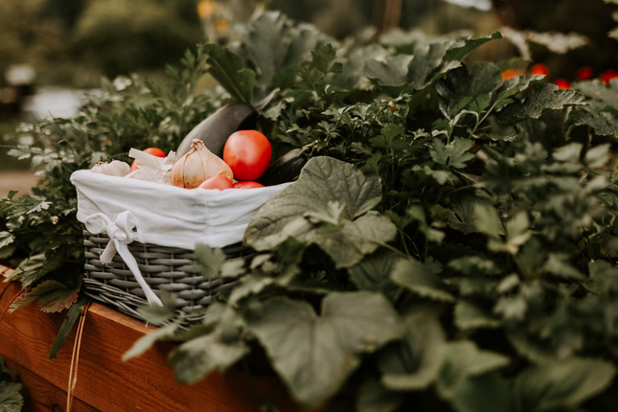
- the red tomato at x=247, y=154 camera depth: 84 centimetres
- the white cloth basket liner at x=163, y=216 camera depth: 70 centimetres
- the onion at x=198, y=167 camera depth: 78 centimetres
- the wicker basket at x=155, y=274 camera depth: 72 centimetres
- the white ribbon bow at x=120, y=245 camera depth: 72 centimetres
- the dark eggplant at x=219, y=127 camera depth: 92 centimetres
